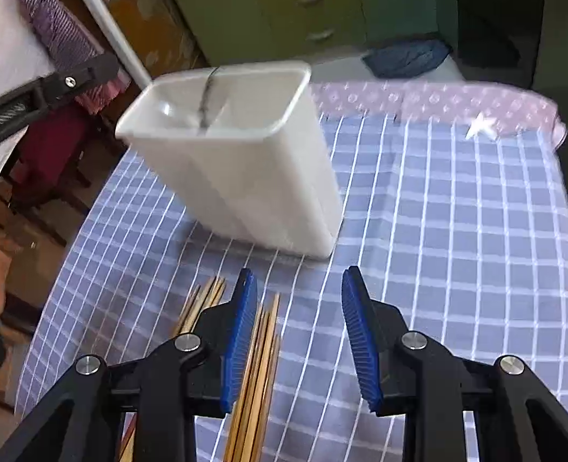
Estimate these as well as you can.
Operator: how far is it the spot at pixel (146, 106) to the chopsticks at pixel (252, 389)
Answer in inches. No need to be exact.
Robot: Around 10 inches.
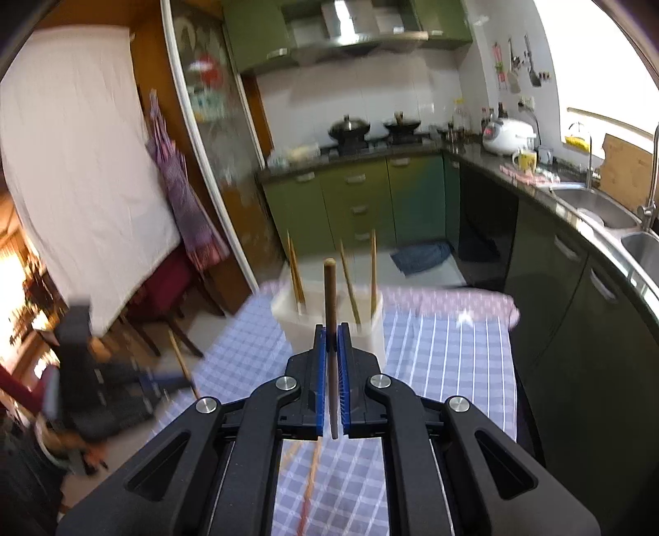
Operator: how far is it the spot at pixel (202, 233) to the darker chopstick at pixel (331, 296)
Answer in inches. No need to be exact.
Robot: Around 52 inches.
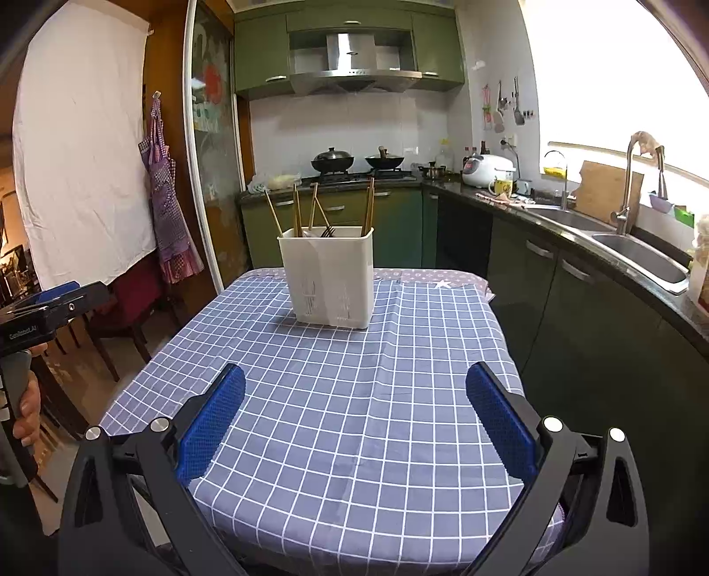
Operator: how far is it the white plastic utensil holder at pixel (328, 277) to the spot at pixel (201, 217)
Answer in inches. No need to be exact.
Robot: Around 43 inches.
